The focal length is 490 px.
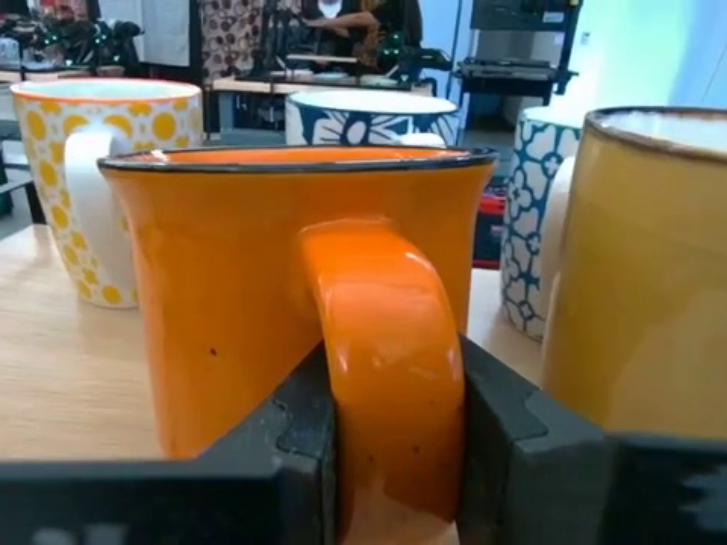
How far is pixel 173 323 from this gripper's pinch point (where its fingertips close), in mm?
49

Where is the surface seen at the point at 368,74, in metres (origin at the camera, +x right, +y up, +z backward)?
(0.029, 1.256, -3.132)

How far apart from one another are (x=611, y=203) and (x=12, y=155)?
156.92 inches

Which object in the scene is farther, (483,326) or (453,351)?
(483,326)

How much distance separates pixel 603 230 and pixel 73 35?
13.373 feet

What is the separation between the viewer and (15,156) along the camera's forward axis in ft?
10.455

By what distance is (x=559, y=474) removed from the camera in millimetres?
54

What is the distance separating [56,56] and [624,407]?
400.4 cm

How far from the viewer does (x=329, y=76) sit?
303.8 centimetres

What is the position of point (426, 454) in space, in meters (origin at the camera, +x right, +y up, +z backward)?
(0.010, -0.028, -0.076)

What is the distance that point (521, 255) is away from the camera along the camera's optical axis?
252 millimetres

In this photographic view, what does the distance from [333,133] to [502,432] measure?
159 mm

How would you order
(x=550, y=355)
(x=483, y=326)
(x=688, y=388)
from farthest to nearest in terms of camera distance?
(x=483, y=326) > (x=550, y=355) > (x=688, y=388)

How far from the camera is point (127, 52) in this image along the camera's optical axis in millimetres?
3648

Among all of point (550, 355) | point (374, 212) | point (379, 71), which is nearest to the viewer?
point (374, 212)

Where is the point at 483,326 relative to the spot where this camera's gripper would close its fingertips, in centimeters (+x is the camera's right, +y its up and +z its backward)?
(5.8, -0.9, -14.9)

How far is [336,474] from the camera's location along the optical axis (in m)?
0.074

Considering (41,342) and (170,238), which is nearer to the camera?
(170,238)

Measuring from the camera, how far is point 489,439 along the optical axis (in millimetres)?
71

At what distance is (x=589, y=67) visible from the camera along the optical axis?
13.619 ft

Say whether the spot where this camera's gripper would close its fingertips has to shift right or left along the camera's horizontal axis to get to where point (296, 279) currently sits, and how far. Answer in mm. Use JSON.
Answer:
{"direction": "left", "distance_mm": 18}

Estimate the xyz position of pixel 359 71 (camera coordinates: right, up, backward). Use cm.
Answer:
(-3.0, 130.4, -319.8)

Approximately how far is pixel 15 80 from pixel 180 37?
90.48 inches

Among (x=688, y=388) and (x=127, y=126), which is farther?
(x=127, y=126)

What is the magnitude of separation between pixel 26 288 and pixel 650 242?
0.962ft

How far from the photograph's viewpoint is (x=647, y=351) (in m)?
0.127

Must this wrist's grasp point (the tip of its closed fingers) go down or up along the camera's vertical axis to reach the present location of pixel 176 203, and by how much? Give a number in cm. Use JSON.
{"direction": "up", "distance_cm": 3.3}
